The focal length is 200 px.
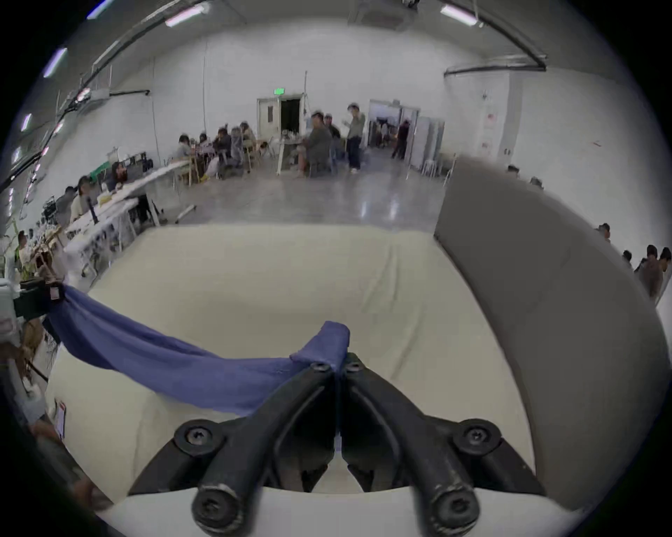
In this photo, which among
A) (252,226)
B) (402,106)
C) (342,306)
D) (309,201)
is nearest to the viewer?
(342,306)

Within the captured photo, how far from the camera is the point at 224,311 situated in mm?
593

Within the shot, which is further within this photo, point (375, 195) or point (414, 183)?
point (414, 183)

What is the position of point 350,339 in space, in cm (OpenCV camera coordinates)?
(4.3, 20.4, 55.2)

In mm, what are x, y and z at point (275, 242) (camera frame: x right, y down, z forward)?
(-290, -129, 930)

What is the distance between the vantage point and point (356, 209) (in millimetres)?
2634

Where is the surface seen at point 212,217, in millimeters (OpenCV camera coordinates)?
(-1601, -667, 2222)

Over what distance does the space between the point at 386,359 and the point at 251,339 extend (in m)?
0.390

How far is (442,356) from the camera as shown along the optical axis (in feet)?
1.652

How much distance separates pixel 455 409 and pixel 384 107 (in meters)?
7.267

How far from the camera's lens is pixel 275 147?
5.647 meters

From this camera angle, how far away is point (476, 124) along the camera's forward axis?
15.631 feet

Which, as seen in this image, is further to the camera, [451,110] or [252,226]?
[451,110]

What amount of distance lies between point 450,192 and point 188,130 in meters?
8.166

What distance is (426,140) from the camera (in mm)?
4717

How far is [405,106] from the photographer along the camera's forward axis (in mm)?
4765

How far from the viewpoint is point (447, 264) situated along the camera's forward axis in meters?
0.861

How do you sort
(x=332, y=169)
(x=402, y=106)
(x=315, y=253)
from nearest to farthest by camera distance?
(x=315, y=253) → (x=332, y=169) → (x=402, y=106)

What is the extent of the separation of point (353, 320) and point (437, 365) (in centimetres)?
29.3

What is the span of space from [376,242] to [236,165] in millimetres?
4233

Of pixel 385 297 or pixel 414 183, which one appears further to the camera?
pixel 414 183

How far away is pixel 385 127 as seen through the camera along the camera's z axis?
535.9 centimetres

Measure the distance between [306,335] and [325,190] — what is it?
3.008 metres
